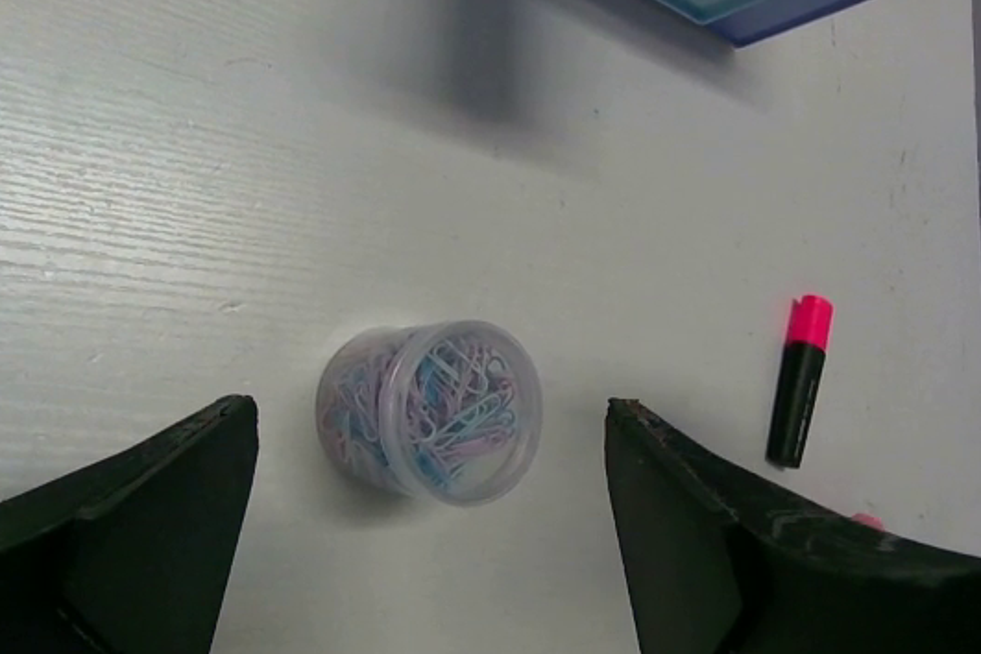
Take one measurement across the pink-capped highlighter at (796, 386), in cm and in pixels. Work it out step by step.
True span ≈ 10.6 cm
Endpoints: (781, 467), (815, 296)
Span in pixels = √((815 - 781)² + (467 - 296)²) = 174 px
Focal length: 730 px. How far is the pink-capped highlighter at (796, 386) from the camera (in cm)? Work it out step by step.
Distance from the camera = focal length · true span / span in pixels = 730 · 10.6 / 174 = 44.5 cm
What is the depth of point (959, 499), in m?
0.596
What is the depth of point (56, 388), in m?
0.206
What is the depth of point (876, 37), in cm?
54.7
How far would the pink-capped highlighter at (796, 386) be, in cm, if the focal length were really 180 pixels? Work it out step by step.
Distance from the camera = focal length · true span / span in pixels = 180 · 10.6 / 174 = 11.0 cm
